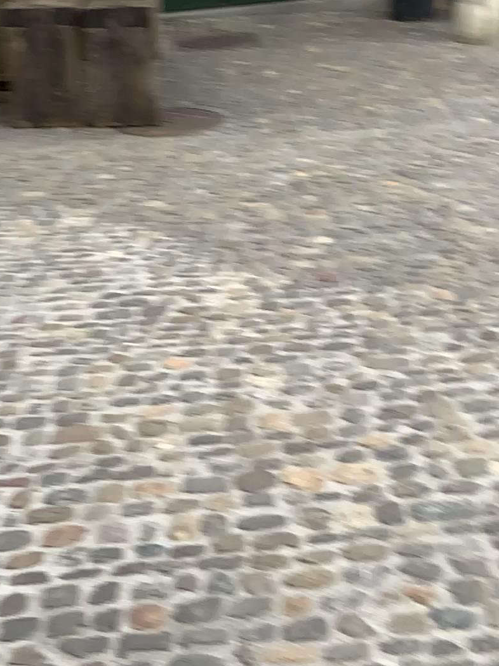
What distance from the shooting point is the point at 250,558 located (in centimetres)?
241

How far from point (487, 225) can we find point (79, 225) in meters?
1.87

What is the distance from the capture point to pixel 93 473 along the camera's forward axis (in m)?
2.78

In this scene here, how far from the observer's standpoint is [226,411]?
10.1 feet

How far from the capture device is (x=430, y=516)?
8.33ft

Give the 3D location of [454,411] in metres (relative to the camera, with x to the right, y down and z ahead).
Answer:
(0.61, 0.23, 3.03)

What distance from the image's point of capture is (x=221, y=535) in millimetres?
2501

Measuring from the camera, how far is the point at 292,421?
301 cm

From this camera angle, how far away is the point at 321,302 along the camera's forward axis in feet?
12.5

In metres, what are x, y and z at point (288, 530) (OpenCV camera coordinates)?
(0.10, 0.49, 2.51)

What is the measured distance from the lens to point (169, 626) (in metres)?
2.20

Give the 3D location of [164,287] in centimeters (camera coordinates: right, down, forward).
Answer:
(-33, -18, 400)

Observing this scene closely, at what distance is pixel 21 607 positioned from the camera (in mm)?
2269
